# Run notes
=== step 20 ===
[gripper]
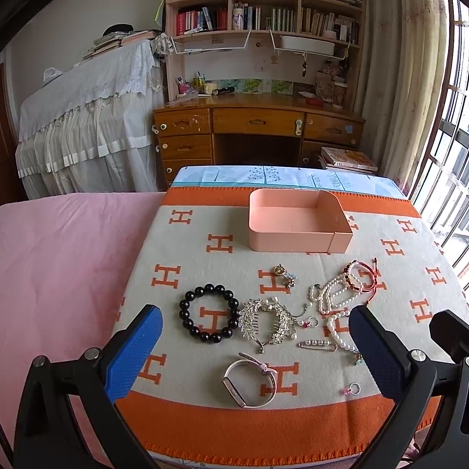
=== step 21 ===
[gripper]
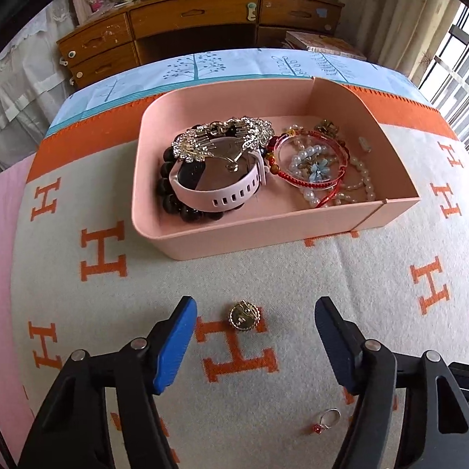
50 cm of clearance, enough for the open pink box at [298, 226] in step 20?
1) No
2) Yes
2) Yes
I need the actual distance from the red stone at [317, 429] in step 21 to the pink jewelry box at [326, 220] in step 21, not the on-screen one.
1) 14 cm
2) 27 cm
1) 14 cm
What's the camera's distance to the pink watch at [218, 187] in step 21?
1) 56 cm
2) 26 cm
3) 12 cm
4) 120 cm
3) 12 cm
